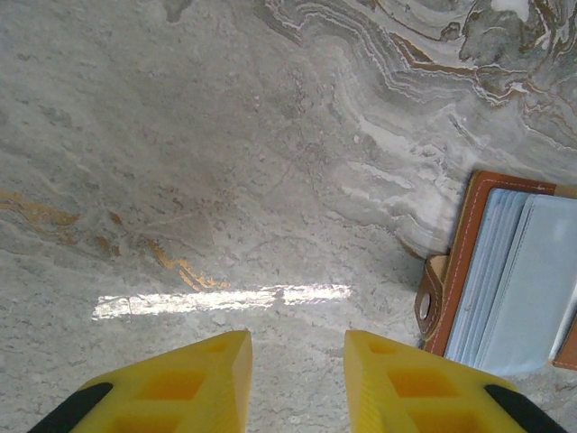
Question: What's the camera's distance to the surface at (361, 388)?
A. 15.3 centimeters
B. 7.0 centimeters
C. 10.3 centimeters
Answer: B. 7.0 centimeters

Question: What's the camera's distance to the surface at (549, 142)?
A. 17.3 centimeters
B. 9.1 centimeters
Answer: A. 17.3 centimeters

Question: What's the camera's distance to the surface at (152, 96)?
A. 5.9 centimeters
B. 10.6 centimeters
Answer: B. 10.6 centimeters

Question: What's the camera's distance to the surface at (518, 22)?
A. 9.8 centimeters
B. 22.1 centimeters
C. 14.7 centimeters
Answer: C. 14.7 centimeters

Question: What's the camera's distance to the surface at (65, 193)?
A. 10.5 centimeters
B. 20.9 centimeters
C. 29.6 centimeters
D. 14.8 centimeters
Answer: A. 10.5 centimeters

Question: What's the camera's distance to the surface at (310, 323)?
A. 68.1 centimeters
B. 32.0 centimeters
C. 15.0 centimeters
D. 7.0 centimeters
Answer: C. 15.0 centimeters

